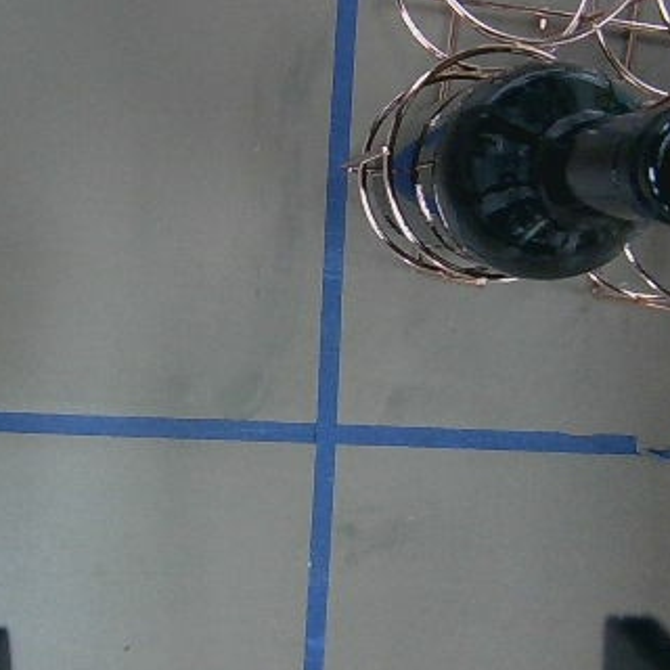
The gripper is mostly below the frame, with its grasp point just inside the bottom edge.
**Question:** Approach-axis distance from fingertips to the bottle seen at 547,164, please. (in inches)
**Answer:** 5.0 in.

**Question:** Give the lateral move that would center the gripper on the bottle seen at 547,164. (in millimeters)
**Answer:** Right 80 mm.

